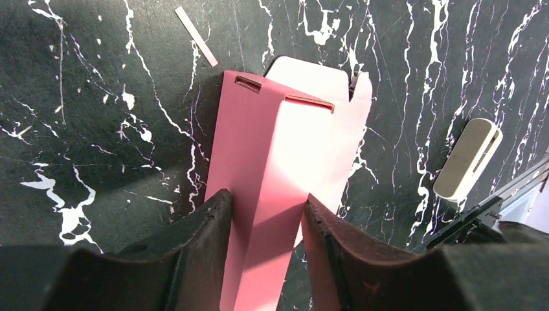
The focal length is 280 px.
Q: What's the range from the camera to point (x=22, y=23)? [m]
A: 0.119
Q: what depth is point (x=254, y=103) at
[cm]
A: 12.6
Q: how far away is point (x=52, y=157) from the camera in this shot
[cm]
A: 14.3
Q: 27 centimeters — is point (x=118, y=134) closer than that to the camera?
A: yes
